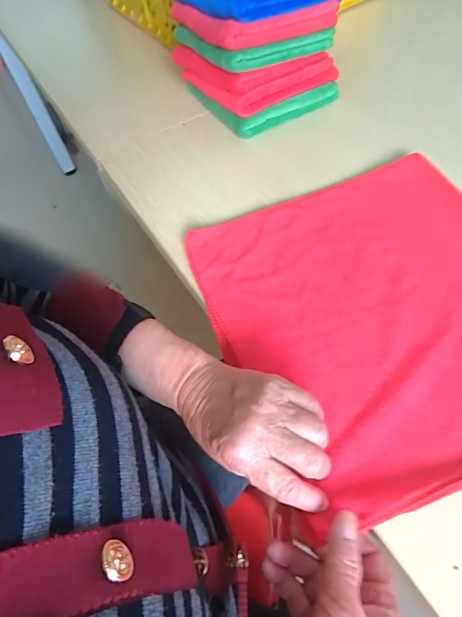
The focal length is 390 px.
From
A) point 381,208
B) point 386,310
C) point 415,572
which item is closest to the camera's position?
point 415,572

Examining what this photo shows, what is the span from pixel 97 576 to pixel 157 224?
1.179 feet

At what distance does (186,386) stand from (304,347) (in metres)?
0.114

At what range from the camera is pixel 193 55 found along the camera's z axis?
0.549 meters

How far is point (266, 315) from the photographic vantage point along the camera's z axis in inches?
14.67

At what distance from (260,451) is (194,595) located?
0.286ft

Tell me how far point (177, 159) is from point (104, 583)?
48.9 centimetres

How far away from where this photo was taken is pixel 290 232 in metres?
0.432

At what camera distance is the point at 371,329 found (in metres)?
0.360

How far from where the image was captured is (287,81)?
535mm

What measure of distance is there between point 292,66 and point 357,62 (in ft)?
1.734

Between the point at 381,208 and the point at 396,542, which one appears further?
the point at 381,208

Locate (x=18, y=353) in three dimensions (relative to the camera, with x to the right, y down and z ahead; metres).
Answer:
(-0.101, 0.021, 0.186)

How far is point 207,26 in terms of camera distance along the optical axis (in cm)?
51.6

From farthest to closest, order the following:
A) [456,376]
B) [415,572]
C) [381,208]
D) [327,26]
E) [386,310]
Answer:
[327,26]
[381,208]
[386,310]
[456,376]
[415,572]

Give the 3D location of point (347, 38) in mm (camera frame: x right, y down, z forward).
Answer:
(258, -593, 854)

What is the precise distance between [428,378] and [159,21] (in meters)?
0.764

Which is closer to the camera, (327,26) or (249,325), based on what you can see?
(249,325)

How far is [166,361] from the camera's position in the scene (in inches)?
12.52

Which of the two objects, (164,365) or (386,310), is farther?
(386,310)

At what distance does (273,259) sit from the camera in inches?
16.23

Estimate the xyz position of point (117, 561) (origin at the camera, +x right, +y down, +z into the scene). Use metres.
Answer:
(-0.047, 0.104, 0.161)

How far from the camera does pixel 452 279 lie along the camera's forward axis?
389mm
